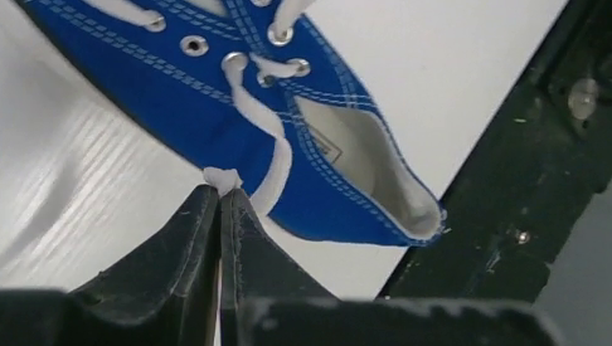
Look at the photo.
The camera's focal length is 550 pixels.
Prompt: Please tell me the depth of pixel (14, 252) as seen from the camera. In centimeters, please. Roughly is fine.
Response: 22

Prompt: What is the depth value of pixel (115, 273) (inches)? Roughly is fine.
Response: 3

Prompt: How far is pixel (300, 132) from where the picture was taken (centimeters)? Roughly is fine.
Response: 23

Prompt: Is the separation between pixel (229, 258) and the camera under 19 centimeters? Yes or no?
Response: Yes

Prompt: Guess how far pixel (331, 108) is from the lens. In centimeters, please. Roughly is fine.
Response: 22

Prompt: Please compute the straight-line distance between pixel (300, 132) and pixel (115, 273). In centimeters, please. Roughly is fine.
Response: 15

